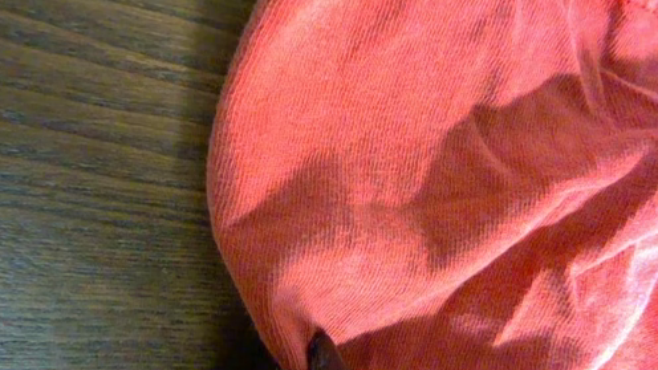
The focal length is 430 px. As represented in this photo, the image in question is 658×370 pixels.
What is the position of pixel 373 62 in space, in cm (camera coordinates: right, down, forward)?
(0.9, -2.6, 9.5)

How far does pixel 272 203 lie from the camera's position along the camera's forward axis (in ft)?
0.293

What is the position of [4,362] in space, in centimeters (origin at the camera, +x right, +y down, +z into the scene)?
(-6.4, 3.5, 7.8)

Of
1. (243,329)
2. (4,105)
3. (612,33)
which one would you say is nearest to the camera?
(4,105)

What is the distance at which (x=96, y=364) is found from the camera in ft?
0.276

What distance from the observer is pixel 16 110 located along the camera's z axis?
72 millimetres

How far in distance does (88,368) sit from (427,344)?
0.259 feet

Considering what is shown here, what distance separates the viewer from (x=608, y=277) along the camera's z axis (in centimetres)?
12.5

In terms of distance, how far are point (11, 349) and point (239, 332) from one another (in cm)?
4.5

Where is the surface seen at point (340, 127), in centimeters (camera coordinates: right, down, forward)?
(0.2, -1.2, 9.4)

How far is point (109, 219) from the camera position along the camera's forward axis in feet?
0.263

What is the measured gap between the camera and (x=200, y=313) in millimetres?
90

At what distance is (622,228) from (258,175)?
0.101m

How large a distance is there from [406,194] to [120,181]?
62 mm

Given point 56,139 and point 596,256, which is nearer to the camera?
point 56,139

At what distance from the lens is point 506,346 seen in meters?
0.115

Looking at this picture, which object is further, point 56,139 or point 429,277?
point 429,277

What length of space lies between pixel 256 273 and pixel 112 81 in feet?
0.149

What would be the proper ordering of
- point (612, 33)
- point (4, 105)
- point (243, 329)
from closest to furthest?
point (4, 105) < point (243, 329) < point (612, 33)

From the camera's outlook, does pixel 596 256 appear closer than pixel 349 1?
No

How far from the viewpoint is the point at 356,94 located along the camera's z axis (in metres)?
0.095

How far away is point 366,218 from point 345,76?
3.1 cm

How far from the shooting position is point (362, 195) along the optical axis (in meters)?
0.097
